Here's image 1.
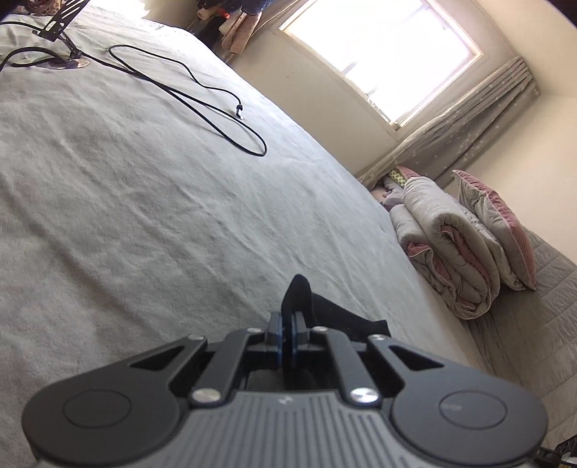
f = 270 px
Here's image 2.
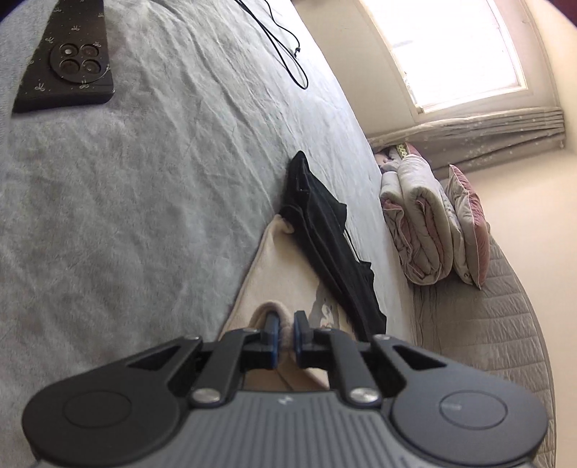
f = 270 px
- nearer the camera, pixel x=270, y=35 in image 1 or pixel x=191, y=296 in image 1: pixel x=191, y=296 in image 1
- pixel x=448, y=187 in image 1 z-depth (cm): 193
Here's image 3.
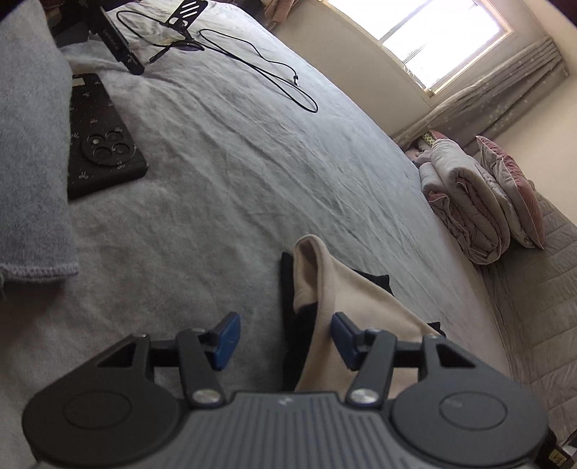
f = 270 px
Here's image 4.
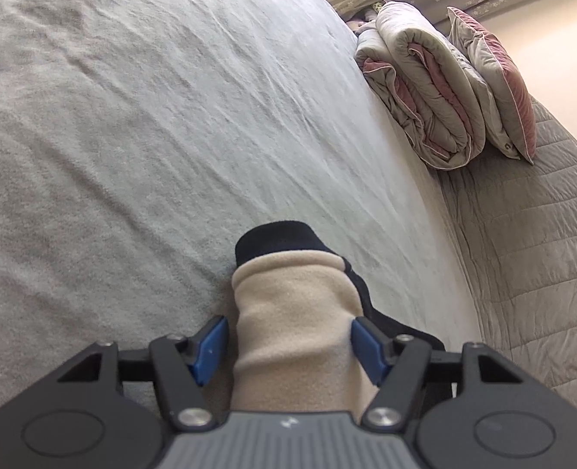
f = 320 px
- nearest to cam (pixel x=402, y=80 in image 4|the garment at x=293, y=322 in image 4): garment at x=293, y=322 in image 4
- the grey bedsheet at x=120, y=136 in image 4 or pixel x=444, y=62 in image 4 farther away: pixel x=444, y=62 in image 4
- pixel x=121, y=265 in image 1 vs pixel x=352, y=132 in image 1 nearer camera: pixel x=121, y=265 in image 1
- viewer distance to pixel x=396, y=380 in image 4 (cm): 7
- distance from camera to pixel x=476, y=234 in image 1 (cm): 76
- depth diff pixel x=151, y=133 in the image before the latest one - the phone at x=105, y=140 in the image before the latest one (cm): 4
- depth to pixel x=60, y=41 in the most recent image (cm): 12
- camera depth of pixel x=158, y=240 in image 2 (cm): 14
